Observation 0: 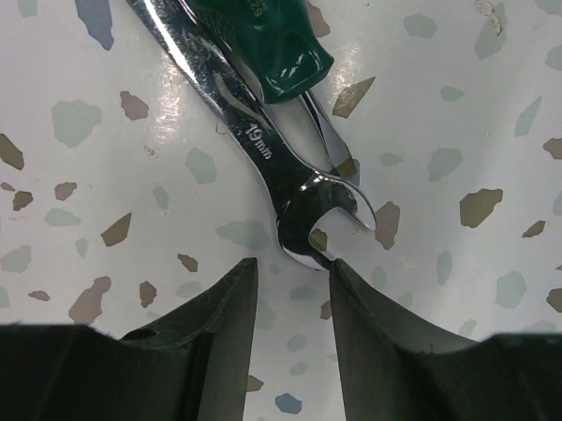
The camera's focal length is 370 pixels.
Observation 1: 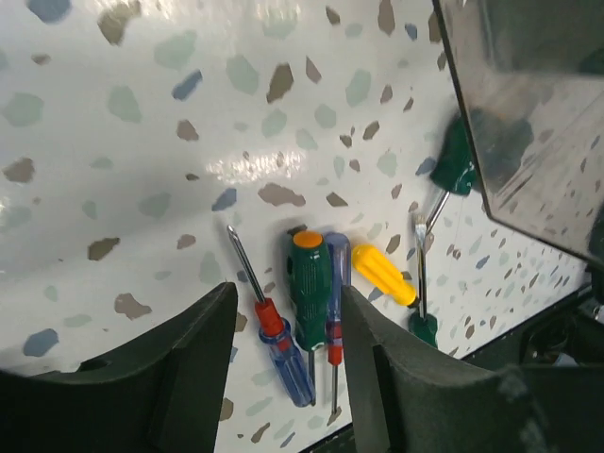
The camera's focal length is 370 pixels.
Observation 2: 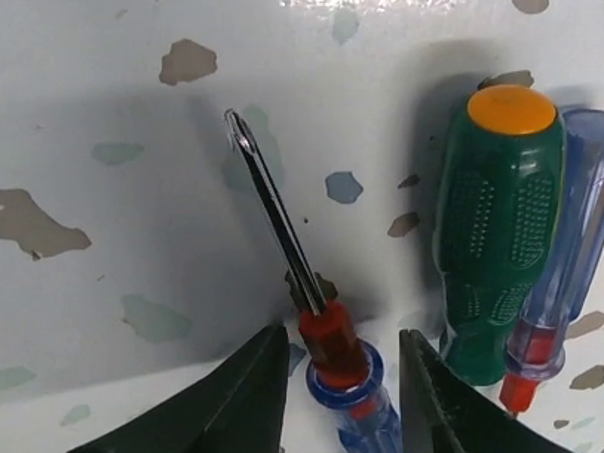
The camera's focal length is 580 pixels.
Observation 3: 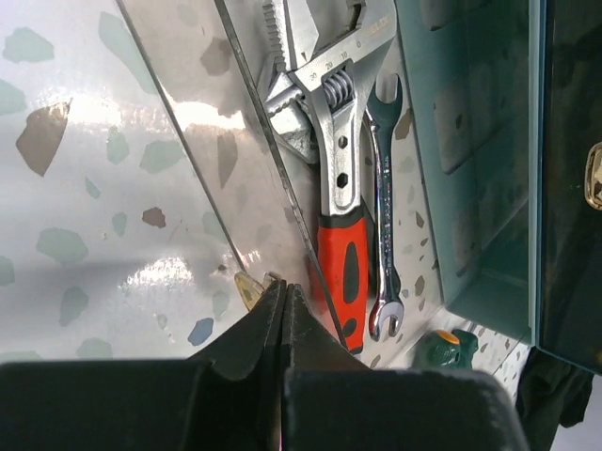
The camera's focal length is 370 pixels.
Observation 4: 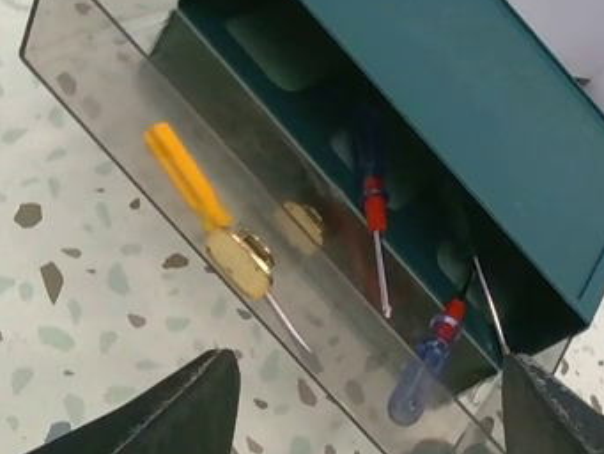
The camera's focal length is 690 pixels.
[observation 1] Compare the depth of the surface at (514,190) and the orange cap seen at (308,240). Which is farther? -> The orange cap seen at (308,240).
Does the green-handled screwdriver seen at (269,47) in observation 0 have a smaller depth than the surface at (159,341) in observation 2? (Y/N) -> Y.
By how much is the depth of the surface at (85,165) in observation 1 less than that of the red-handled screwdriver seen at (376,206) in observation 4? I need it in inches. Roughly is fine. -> 11 inches.
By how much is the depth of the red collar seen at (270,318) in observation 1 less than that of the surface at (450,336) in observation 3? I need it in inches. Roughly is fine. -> 5 inches.
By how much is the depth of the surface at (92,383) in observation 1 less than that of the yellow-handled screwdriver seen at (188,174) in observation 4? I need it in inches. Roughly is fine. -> 12 inches.
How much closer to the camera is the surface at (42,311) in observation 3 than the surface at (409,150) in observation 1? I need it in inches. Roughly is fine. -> 4 inches.
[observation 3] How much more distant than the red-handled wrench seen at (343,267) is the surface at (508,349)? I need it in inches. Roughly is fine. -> 11 inches.
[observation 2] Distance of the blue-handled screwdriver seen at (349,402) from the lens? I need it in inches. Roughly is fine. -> 6 inches.
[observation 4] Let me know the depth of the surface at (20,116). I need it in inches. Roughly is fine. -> 19 inches.
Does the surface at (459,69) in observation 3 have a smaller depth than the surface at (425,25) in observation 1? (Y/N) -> N.
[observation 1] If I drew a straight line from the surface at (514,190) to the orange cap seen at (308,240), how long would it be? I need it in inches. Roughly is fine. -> 4 inches.
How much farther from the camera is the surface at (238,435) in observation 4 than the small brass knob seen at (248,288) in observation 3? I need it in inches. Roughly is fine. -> 9 inches.
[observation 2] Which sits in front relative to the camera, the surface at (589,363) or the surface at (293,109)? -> The surface at (293,109).
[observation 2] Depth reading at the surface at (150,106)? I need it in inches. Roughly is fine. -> 4 inches.
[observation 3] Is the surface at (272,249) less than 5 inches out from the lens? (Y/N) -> N.
